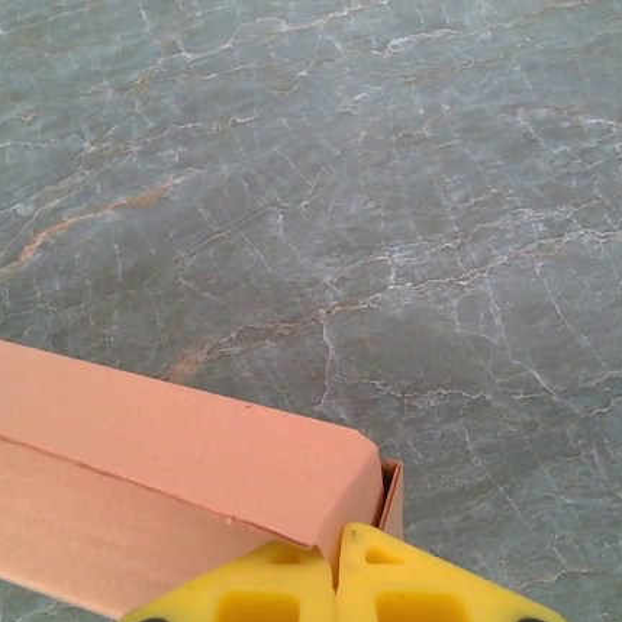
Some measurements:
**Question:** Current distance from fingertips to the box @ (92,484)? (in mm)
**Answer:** roughly 45 mm

